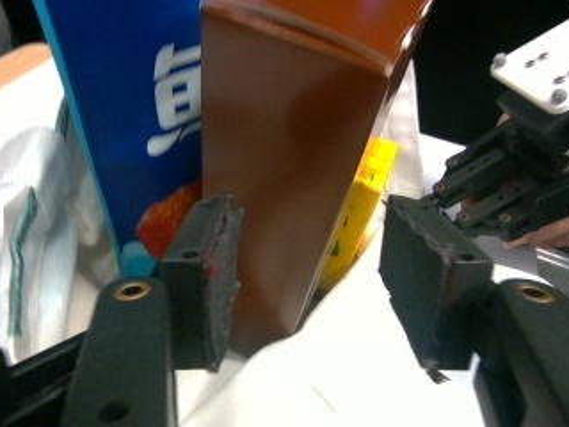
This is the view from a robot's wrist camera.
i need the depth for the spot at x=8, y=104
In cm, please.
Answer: 35.1
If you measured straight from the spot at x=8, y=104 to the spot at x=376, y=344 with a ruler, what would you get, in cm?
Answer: 38.5
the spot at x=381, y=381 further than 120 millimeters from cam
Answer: Yes
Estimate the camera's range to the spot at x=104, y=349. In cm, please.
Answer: 5.6
